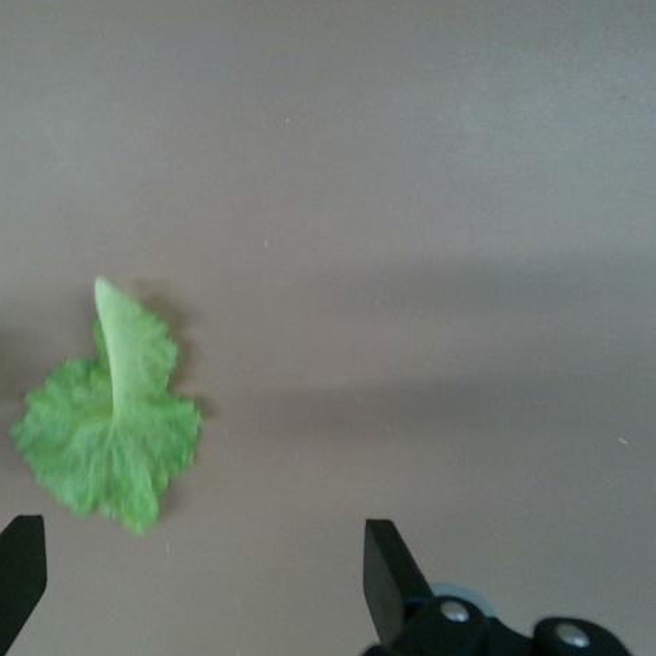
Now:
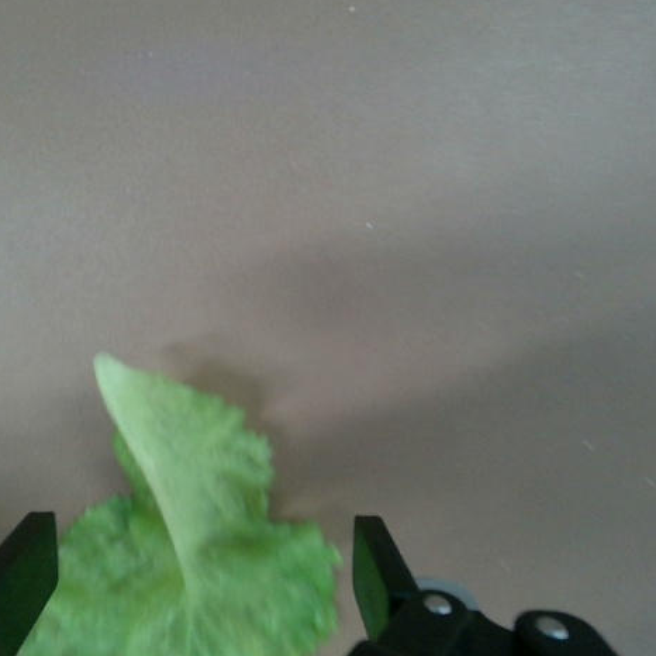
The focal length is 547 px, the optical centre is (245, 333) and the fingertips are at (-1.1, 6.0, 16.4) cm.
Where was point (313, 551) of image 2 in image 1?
[188, 415]
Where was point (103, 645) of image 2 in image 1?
[60, 434]
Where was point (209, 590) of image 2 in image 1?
[124, 418]
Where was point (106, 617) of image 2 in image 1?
[65, 420]
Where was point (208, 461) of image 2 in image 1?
[141, 348]
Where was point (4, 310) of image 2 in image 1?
[49, 233]
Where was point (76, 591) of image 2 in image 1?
[51, 403]
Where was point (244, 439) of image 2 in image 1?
[164, 342]
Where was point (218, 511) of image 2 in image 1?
[140, 376]
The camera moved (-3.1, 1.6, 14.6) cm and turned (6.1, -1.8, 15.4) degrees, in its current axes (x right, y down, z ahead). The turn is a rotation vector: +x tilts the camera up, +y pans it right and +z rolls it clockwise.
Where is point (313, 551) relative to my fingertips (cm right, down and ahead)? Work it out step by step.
Same point in image 1: (188, 415)
Lens distortion: small
With the camera's turn undone = (188, 415) rotated by (-6.1, 1.8, -15.4) degrees = (236, 485)
Disparity in x = 236 - 313 = -77 px
Pixels from centre = 236 - 245 = -9 px
Depth = (focal length * move right - pixels from centre * move ahead) / disparity = (547 * (-3.1) - (-9) * 14.6) / (-77) = (-1695.7 - (-131.4)) / (-77) = -1564.3 / (-77) = 20.3 cm
Right of the camera = (x - centre x) * depth / focal length = (313 - 245) * 20.3 / 547 = 2.5 cm
Down from the camera = (y - centre y) * depth / focal length = (551 - 333) * 20.3 / 547 = 8.1 cm
From the fingertips = (right, down, depth) - fingertips = (2.5, 8.1, 20.3) - (-1.1, 6.0, 16.4) = (3.6, 2.1, 3.9) cm
Between the fingers? no
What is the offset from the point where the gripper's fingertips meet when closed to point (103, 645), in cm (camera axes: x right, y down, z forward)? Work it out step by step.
Same point in image 1: (60, 434)
Lens distortion: small
With the camera's turn undone = (60, 434) rotated by (-6.1, 1.8, -15.4) degrees = (115, 539)
Disparity in y = 539 - 645 = -106 px
Pixels from centre = 539 - 333 = 206 px
Depth = (focal length * move down - pixels from centre * move ahead) / disparity = (547 * 1.6 - 206 * 14.6) / (-106) = (875.2 - 3007.6) / (-106) = -2132.4 / (-106) = 20.1 cm
Right of the camera ≈ -5.3 cm
Down from the camera ≈ 11.6 cm
From the fingertips = (right, down, depth) - fingertips = (-5.3, 11.6, 20.1) - (-1.1, 6.0, 16.4) = (-4.2, 5.6, 3.7) cm
Between the fingers? no
